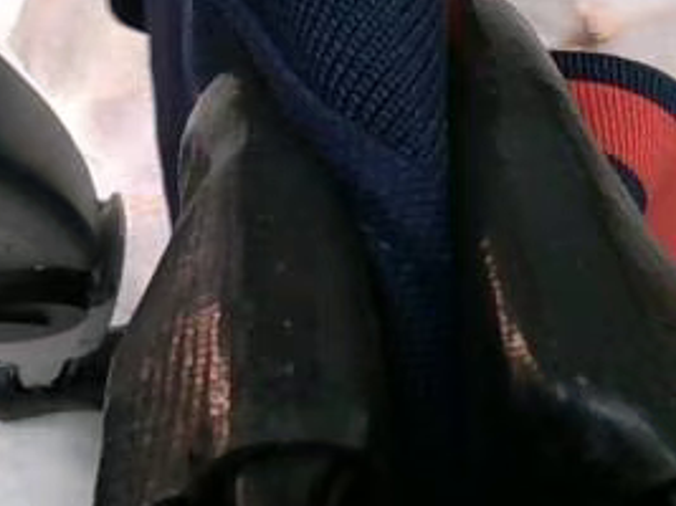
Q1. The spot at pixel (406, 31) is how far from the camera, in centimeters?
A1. Close to 6 centimeters.

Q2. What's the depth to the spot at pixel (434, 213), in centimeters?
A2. It's roughly 6 centimeters from the lens.

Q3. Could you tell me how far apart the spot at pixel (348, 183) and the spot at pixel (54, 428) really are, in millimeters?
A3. They're about 812 millimeters apart.

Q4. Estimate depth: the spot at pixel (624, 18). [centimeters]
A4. Roughly 101 centimeters from the viewpoint.

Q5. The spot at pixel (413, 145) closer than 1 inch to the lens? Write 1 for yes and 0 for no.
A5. 0

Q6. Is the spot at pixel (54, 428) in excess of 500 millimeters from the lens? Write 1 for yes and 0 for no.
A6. 1

